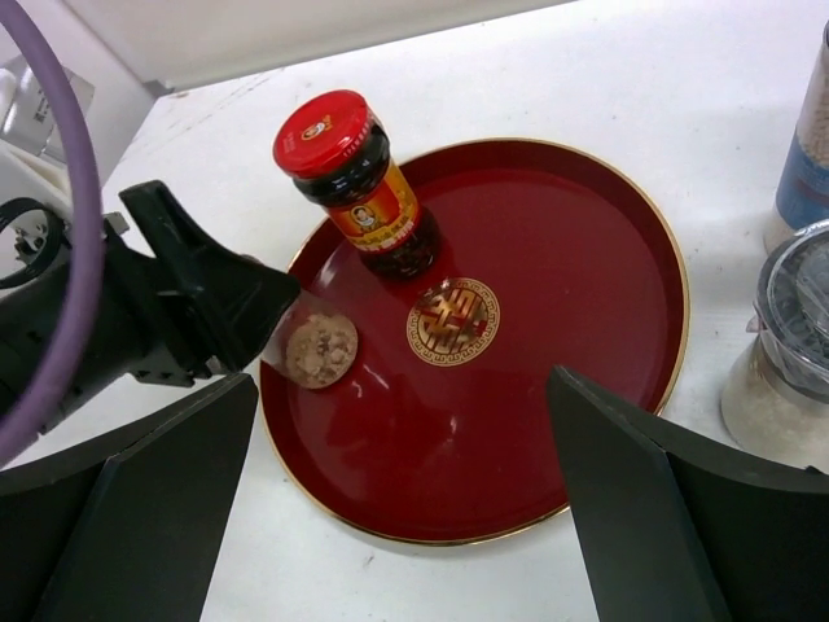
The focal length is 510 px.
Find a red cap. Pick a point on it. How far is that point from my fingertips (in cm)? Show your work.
Where the fingertips would meet: pixel (399, 381), depth: about 14.9 cm
Red cap: pixel (317, 139), depth: about 29.9 cm
Forward = object depth - fingertip depth = 29.9 - 14.9 = 15.0 cm
Right of the fingertips: about -5.3 cm
Down from the fingertips: about -12.3 cm
Straight-line distance = sqrt(forward^2 + right^2 + down^2) = sqrt(15.0^2 + (-5.3)^2 + (-12.3)^2) = 20.1 cm
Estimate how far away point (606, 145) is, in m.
0.39
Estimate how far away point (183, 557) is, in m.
0.10
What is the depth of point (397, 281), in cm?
40.0
